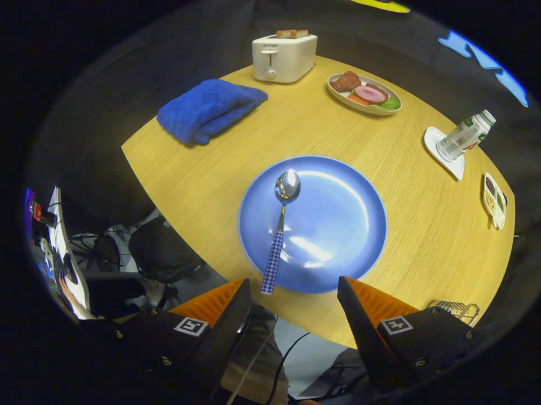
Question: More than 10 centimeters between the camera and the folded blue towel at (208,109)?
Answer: yes

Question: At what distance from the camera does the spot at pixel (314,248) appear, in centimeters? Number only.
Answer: 23.4

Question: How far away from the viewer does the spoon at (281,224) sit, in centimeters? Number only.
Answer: 24.3

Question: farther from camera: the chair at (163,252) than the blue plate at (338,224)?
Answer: yes

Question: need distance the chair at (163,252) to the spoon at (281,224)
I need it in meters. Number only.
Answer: 0.507

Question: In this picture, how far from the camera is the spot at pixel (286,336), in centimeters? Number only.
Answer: 79.6

